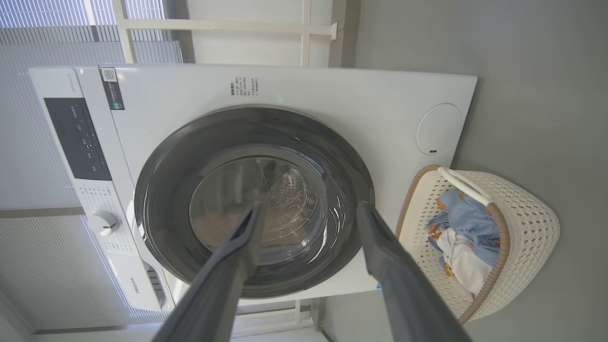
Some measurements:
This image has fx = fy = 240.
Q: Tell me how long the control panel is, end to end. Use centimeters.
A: Roughly 14.2 cm
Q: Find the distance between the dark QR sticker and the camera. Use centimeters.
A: Roughly 35.7 cm
